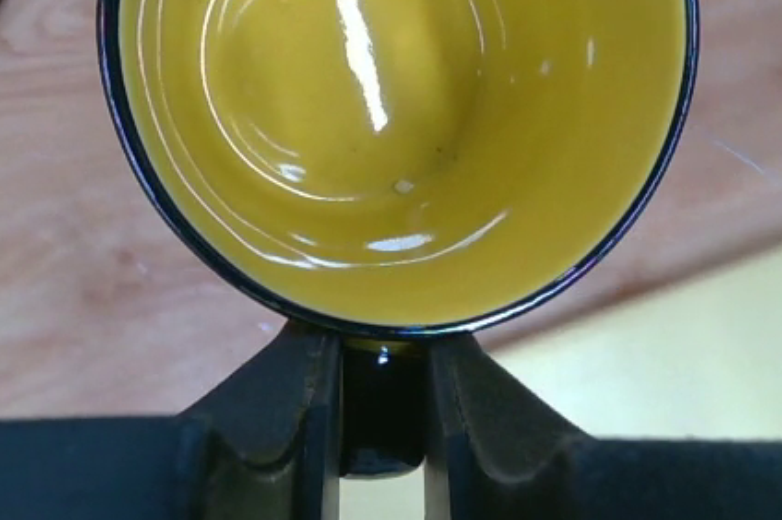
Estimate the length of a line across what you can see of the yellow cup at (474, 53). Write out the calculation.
Physical span ≈ 8.5 cm
Opposite edges: (102, 53), (696, 53)
Apparent span = 696 − 102 = 594 px
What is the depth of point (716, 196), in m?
0.291
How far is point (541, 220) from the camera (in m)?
0.118
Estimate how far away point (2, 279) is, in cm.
26.3
